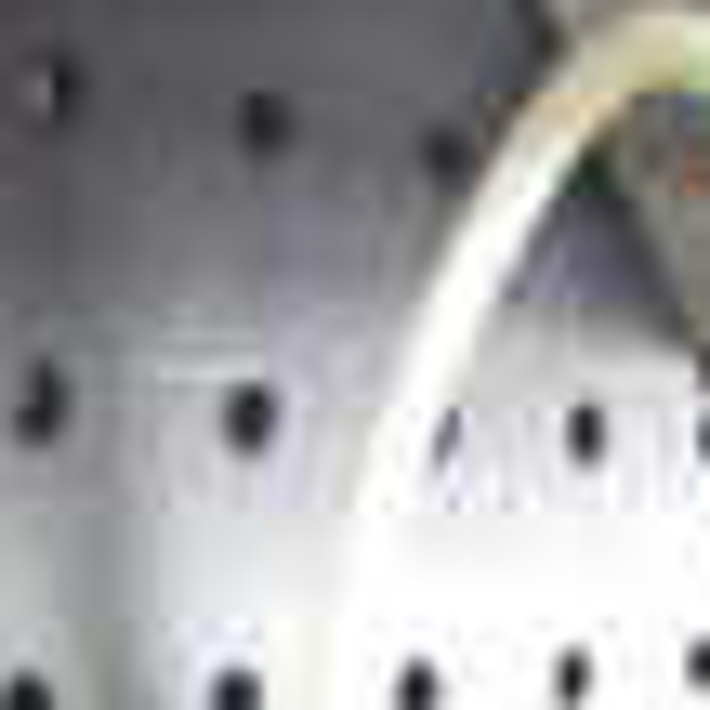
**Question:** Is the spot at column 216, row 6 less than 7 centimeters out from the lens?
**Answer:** nope

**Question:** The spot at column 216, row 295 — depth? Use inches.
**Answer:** Depth: 6.0 inches.

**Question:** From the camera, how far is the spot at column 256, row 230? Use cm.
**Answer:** I'd estimate 15.4 centimeters.

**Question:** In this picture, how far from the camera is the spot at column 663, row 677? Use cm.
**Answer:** The camera is 19.0 centimeters from the spot at column 663, row 677.

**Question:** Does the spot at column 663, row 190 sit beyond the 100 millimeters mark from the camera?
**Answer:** yep

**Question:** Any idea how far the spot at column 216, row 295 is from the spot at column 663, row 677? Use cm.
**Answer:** Somewhere around 7.9 centimeters.

